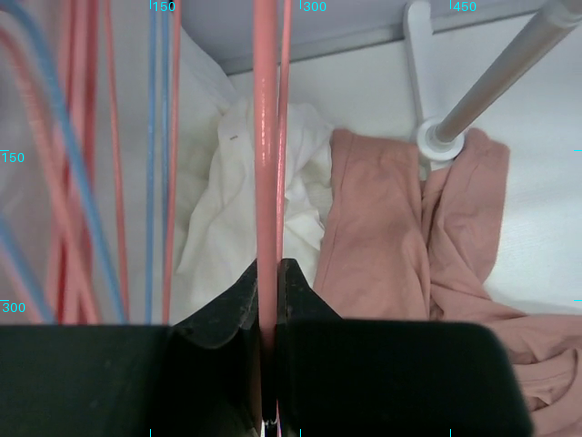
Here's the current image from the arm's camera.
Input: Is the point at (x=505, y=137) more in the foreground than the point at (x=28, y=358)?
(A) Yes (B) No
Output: B
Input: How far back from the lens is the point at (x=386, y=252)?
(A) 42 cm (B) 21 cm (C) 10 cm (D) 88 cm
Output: A
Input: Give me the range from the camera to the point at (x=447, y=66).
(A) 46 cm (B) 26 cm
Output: A
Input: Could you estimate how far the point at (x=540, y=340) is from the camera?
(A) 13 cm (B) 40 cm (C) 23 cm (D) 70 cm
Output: B
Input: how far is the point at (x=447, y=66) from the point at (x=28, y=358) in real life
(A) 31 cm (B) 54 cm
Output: B
